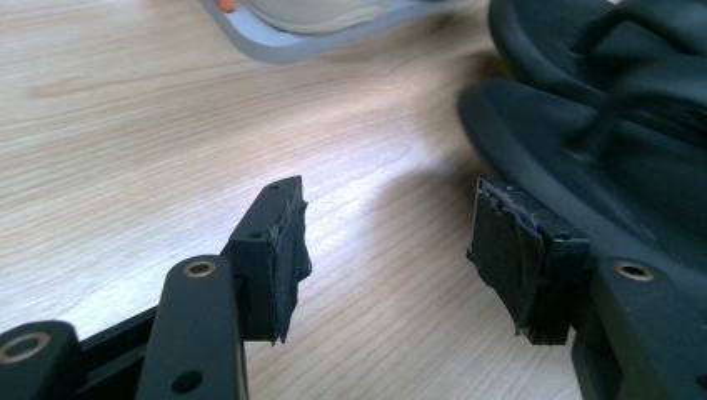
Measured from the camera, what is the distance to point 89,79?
162 millimetres

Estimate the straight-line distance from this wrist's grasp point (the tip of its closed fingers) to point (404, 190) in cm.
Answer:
7.7

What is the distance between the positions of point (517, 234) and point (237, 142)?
13.2 cm

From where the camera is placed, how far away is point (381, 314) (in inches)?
6.15

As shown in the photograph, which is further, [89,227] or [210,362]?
[89,227]

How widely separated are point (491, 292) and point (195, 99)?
6.73 inches

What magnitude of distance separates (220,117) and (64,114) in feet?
0.206

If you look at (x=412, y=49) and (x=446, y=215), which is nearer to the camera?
(x=446, y=215)

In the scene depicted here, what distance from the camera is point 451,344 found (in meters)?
0.160

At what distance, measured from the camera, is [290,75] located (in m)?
0.197

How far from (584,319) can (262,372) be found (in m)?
0.109

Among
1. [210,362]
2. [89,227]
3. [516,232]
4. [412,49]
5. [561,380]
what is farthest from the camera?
[412,49]

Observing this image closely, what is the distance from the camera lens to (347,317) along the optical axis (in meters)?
0.151

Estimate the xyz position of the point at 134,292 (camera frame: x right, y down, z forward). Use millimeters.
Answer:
(-81, 34, 132)

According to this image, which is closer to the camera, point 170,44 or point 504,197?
point 504,197

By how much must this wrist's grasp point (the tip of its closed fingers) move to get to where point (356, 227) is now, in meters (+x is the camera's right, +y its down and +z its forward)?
(-0.009, 0.011, 0.058)

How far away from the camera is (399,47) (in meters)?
0.233

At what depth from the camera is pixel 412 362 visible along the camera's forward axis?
0.497ft

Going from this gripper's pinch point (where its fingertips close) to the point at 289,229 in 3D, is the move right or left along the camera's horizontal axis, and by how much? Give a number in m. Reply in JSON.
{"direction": "left", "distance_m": 0.026}

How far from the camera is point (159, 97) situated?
0.168m

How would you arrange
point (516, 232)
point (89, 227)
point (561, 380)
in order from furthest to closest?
point (561, 380) → point (89, 227) → point (516, 232)

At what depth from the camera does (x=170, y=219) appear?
0.147m

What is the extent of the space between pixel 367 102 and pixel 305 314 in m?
0.120

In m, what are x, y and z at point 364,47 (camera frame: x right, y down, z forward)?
(0.007, -0.094, 0.223)

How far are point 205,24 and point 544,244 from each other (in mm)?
199

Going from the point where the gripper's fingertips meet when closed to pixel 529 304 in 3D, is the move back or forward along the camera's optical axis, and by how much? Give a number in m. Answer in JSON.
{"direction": "back", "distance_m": 0.035}

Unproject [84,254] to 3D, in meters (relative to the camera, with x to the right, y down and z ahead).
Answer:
(-0.100, 0.020, 0.133)
